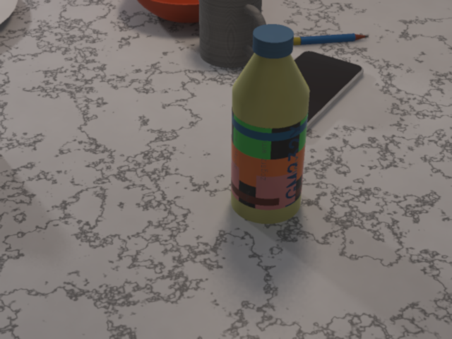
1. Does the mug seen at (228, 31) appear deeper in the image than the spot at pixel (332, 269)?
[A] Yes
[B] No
[A] Yes
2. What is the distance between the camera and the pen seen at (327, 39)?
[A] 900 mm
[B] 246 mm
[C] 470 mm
[A] 900 mm
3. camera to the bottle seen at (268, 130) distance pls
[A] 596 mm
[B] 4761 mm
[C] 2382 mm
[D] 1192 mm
[A] 596 mm
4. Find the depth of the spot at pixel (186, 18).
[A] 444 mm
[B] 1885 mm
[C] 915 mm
[C] 915 mm
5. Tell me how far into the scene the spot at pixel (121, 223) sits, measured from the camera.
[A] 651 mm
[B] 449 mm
[A] 651 mm
